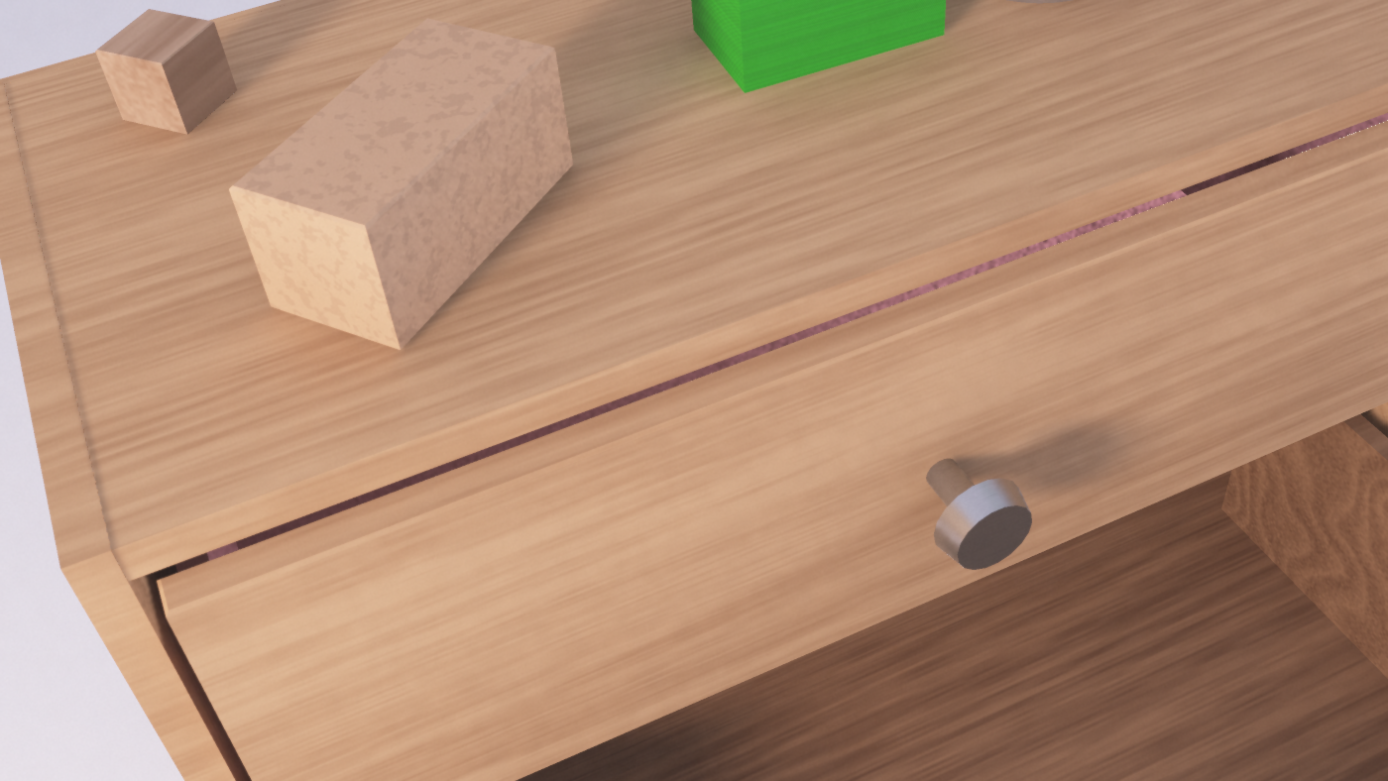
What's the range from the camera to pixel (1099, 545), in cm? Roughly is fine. 63 centimeters from the camera.
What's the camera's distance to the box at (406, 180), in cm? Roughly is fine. About 36 centimeters from the camera.
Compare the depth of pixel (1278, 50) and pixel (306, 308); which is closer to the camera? Pixel (306, 308).
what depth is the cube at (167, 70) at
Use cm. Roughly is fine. Somewhere near 44 centimeters.
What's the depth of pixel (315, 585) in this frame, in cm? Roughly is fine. About 35 centimeters.
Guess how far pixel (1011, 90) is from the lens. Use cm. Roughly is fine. Approximately 44 centimeters.
